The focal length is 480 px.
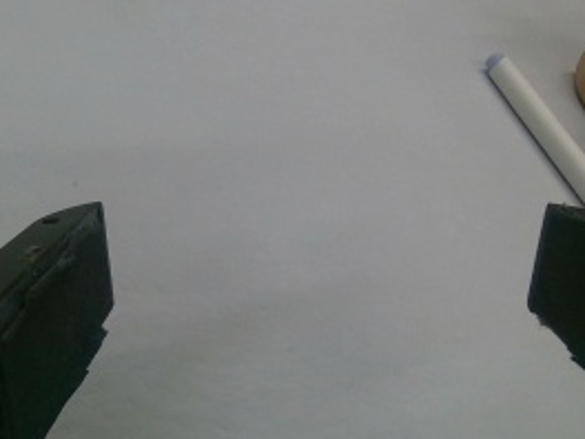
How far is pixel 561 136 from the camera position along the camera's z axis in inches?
9.44

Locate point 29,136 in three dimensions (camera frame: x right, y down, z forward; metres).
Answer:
(-0.086, -0.027, 0.154)

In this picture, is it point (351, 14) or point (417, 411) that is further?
point (351, 14)

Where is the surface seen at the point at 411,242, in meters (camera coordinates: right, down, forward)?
(0.044, 0.009, 0.181)

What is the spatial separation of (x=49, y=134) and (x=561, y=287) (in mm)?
152

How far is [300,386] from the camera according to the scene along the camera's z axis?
0.135 meters

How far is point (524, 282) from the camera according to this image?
188mm

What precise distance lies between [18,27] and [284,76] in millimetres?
109

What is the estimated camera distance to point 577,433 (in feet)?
0.512

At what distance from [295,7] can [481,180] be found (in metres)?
0.130

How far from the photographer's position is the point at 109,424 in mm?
114

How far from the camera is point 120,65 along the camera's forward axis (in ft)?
0.612

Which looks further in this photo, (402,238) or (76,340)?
(402,238)

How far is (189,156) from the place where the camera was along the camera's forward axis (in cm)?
17.1

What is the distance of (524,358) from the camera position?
167 mm

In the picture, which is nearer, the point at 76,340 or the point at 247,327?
the point at 76,340

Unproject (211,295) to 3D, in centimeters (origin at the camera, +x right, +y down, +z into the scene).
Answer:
(-2.4, 2.3, 14.2)

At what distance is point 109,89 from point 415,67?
0.159m

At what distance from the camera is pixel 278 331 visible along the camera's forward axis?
0.143 meters

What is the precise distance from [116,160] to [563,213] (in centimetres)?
13.1

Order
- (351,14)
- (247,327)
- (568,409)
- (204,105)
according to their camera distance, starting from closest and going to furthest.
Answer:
(247,327), (568,409), (204,105), (351,14)

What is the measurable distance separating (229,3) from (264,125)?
85 mm

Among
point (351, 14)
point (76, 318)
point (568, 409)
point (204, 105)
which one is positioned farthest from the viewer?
point (351, 14)
